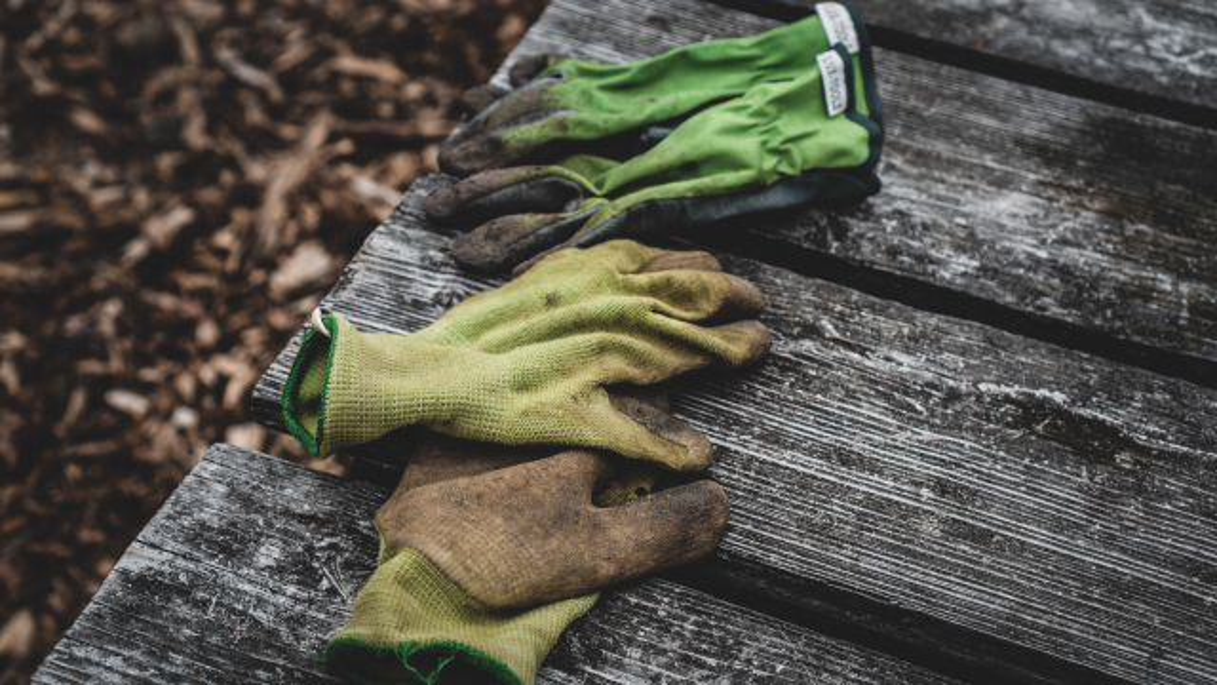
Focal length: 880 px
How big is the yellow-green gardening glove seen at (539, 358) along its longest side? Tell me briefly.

0.230 m or so.

